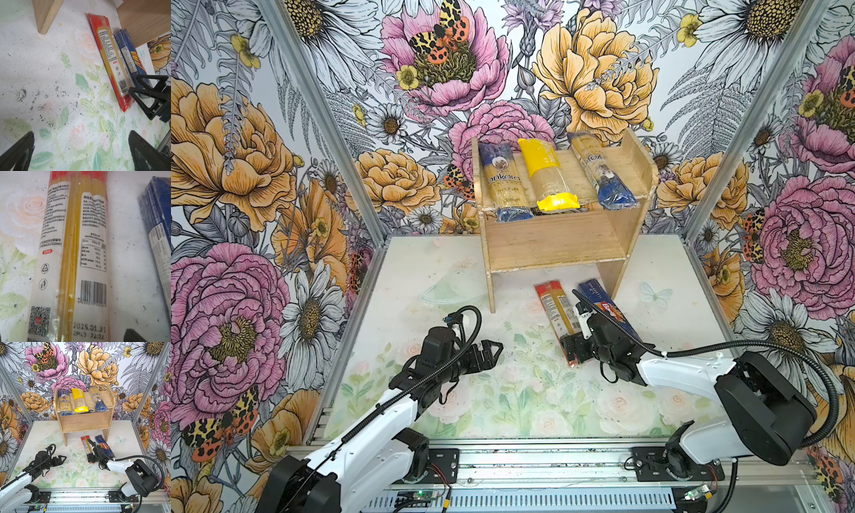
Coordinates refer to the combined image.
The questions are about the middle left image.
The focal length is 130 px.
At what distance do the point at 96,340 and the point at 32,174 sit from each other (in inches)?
9.73

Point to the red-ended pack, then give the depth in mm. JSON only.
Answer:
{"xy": [73, 261], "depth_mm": 129}

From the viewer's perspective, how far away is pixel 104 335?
0.111 meters

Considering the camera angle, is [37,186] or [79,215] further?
[37,186]

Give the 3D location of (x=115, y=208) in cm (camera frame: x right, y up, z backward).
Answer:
(4.0, 6.4, -19.9)

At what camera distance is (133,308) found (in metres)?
0.148

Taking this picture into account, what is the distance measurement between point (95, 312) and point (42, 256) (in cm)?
7.6

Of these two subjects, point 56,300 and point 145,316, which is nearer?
point 56,300

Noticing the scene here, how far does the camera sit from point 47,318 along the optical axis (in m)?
0.111

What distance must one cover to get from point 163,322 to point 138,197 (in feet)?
0.516

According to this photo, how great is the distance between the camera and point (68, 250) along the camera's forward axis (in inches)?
5.24

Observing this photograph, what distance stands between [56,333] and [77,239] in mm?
87

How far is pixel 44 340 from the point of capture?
0.104 meters

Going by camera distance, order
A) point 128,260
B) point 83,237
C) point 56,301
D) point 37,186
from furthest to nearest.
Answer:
1. point 37,186
2. point 128,260
3. point 83,237
4. point 56,301

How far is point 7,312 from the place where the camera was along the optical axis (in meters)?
0.133

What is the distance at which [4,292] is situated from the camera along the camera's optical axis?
140 mm

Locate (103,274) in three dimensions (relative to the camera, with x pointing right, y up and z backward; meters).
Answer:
(0.016, -0.017, -0.132)

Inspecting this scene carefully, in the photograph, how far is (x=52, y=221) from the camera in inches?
5.96
